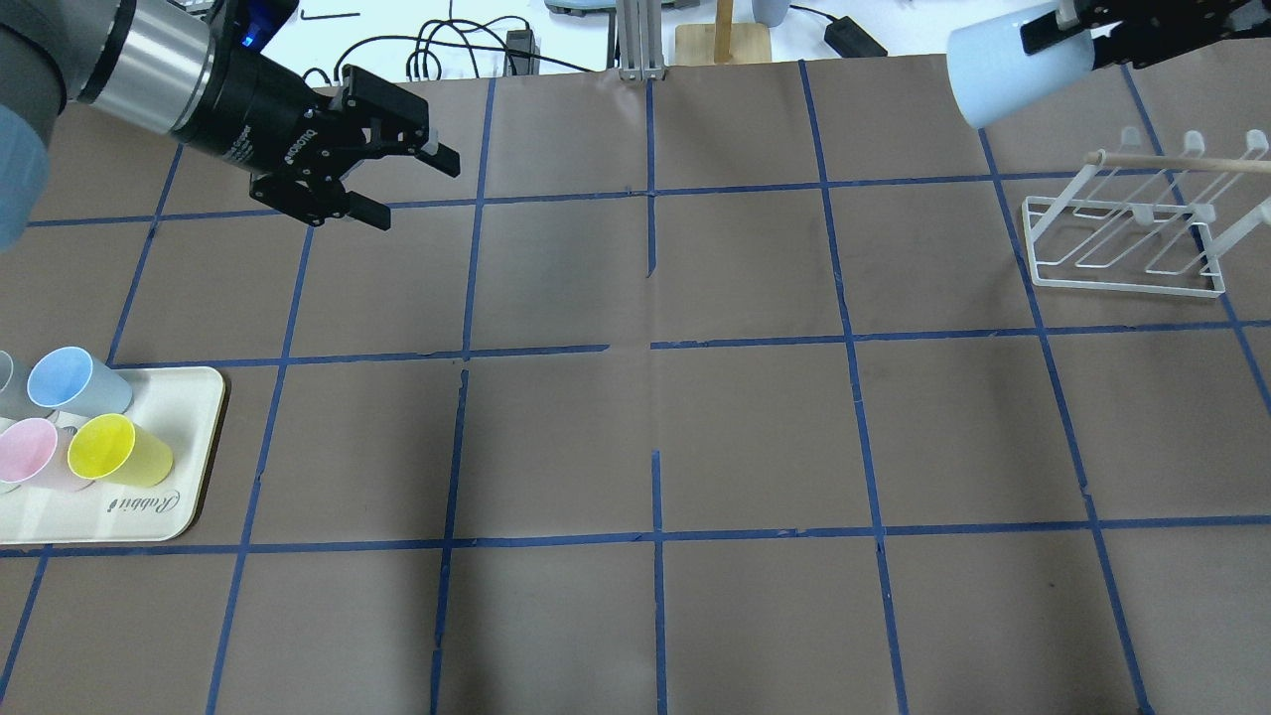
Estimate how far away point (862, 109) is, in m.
1.025
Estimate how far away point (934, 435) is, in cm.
81.5
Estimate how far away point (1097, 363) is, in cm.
83.9
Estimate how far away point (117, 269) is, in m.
0.987
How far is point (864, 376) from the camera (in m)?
0.851
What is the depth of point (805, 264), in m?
0.921
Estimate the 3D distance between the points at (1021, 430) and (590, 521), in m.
0.514
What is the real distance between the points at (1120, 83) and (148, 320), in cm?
141.2
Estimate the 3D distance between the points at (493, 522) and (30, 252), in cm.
80.7
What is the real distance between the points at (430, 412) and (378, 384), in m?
0.080
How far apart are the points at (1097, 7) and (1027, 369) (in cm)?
49.6
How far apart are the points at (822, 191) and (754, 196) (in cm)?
9.5
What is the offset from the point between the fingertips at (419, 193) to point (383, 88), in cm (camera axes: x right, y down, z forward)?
0.5, -4.8, -9.4
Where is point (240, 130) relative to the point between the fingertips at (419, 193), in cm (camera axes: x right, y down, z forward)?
-7.1, -0.9, -12.9
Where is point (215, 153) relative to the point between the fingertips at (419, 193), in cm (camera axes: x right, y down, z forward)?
-9.4, 0.2, -11.7
